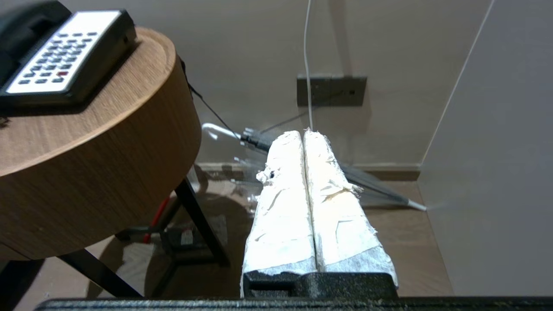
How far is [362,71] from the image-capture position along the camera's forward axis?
0.677m

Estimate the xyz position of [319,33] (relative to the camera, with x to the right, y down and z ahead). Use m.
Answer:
(0.088, -0.274, 0.614)

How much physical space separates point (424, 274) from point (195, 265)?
2.061 ft

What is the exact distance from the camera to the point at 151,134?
1.181 ft

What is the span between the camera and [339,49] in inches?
25.14

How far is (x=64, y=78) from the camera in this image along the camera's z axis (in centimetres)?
33.9

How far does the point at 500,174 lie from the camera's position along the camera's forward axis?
520mm

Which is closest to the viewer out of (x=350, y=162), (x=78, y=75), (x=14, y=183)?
(x=14, y=183)

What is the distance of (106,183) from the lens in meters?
0.335

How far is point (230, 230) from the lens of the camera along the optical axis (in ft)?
2.867

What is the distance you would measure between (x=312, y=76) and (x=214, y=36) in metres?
0.250

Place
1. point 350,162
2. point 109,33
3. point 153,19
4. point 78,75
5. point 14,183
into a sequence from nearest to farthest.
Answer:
1. point 14,183
2. point 78,75
3. point 109,33
4. point 153,19
5. point 350,162

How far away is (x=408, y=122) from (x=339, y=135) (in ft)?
0.635

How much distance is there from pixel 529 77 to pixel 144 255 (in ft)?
3.273

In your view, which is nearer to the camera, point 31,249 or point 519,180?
point 31,249

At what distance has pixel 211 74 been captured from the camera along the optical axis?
0.710 metres

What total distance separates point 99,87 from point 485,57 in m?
0.706

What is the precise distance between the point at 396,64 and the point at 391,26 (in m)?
0.095

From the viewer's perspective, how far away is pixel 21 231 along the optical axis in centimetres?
32.3

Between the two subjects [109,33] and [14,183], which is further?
[109,33]

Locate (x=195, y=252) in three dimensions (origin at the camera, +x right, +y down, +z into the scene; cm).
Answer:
(-24.4, 27.5, 81.2)

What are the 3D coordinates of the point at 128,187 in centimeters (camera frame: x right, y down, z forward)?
(-19.7, 3.8, 36.1)

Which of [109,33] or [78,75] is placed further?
[109,33]
